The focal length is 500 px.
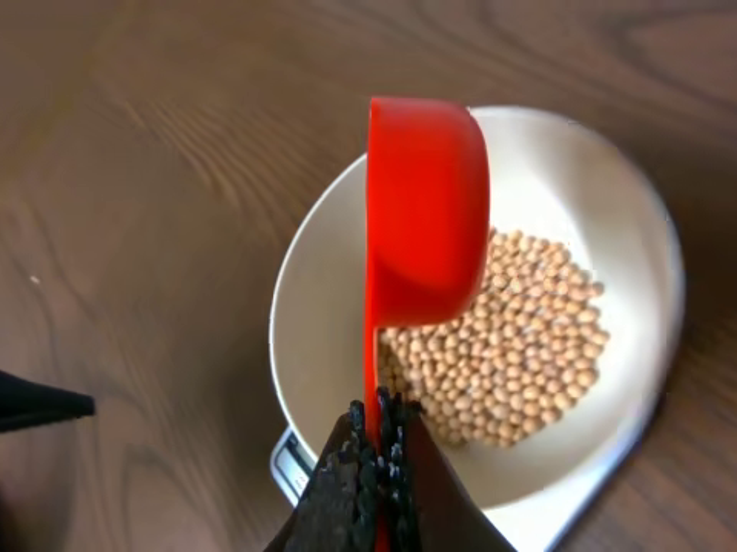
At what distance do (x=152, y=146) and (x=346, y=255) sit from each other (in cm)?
41.9

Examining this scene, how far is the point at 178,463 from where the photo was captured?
37.6cm

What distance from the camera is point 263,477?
1.090 ft

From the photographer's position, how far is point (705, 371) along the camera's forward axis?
0.747 feet

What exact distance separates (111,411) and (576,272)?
0.406 meters

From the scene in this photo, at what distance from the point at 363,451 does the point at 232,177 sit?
0.430 m

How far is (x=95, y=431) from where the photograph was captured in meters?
0.442

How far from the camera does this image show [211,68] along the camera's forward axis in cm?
57.1

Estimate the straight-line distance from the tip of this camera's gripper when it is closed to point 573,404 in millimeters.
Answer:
150

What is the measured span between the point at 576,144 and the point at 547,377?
10.1cm

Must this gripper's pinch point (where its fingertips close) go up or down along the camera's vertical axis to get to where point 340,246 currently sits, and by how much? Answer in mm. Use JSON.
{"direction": "up", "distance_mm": 50}

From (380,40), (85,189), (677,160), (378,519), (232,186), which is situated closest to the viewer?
(378,519)

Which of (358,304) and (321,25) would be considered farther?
(321,25)

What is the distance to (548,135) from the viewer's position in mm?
199

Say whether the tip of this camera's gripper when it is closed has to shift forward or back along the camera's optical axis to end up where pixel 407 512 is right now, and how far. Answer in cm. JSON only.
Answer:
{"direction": "back", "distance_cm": 3.3}

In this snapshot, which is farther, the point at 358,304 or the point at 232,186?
the point at 232,186

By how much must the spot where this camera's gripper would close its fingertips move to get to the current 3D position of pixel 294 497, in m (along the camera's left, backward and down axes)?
(0.044, -0.203, 0.099)

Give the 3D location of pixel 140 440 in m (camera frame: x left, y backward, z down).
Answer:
(0.187, -0.407, 0.136)

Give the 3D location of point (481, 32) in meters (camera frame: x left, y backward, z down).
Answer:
(-0.085, -0.375, -0.184)

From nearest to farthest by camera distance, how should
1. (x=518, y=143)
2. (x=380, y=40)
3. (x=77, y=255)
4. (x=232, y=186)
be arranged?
(x=518, y=143) < (x=380, y=40) < (x=232, y=186) < (x=77, y=255)

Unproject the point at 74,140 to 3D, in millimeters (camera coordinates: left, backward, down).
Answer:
(418, -702, -193)

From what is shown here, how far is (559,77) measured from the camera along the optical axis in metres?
0.325

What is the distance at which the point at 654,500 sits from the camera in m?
0.220

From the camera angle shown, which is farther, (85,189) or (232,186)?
(85,189)

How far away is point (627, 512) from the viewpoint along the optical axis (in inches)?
8.82

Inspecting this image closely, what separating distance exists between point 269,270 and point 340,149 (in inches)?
4.53

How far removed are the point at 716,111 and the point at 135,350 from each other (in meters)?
0.470
